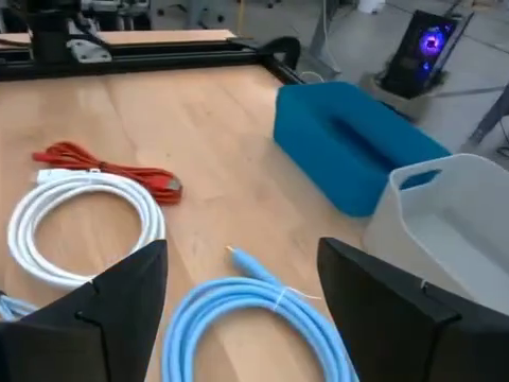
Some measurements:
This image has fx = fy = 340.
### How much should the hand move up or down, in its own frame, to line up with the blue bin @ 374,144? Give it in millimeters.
Go 44 mm down.

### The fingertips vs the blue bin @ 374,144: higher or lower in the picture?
The fingertips are lower in the picture.

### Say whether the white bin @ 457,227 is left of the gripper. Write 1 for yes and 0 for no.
0

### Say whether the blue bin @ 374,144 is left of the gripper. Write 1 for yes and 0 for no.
0

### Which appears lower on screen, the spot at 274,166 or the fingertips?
The fingertips are lower in the image.

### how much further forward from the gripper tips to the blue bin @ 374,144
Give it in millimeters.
Roughly 350 mm.

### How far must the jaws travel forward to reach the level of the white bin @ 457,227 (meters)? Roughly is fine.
Around 0.24 m forward.

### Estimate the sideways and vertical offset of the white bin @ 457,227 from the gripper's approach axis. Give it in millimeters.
You'd move 260 mm right and 111 mm down.

